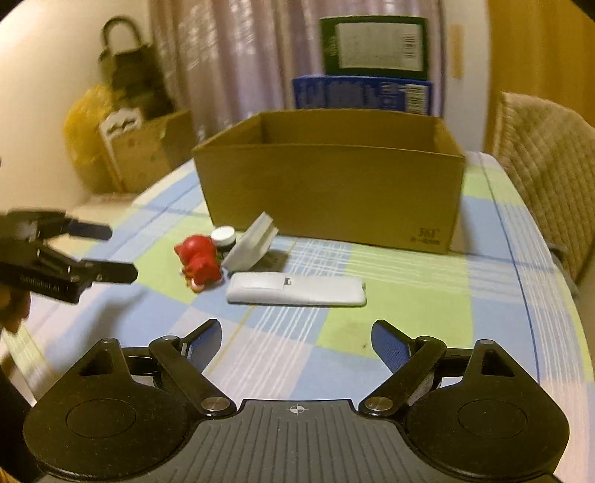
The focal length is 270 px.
Please identify which of the spot at (x=322, y=154) and the spot at (x=77, y=152) is nearest the camera.
The spot at (x=322, y=154)

Next: the spot at (x=489, y=323) or the spot at (x=69, y=151), which is closer to the camera?
The spot at (x=489, y=323)

Depth check: is the spot at (x=370, y=379) in front of the spot at (x=240, y=150) from the camera's point of view? Answer yes or no.
Yes

